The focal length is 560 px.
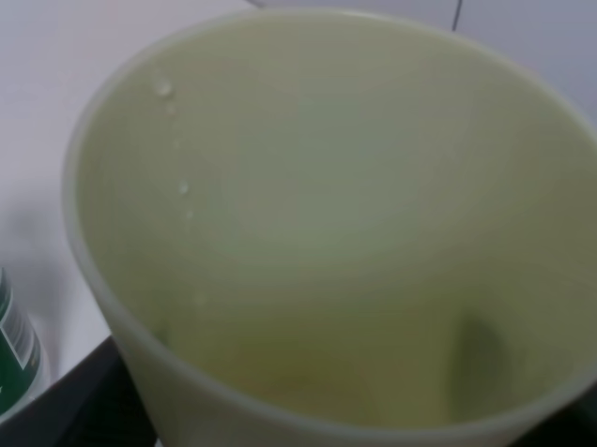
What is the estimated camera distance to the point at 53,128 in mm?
470

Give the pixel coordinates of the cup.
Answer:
(327, 233)

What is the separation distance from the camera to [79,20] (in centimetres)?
61.8

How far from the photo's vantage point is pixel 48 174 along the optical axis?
0.43 m

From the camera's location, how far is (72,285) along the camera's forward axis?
354 millimetres

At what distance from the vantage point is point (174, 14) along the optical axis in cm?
65.1

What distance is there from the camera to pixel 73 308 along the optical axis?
342mm

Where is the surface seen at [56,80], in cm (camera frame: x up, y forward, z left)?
(13.2, 52.5, 22.2)

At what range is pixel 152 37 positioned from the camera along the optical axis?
23.96 inches

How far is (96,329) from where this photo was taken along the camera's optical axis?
33.3 cm

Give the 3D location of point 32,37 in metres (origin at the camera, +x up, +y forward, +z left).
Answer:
(0.189, 0.578, 0.269)

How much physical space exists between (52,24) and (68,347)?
416 millimetres

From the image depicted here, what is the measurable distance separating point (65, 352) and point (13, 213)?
127 millimetres
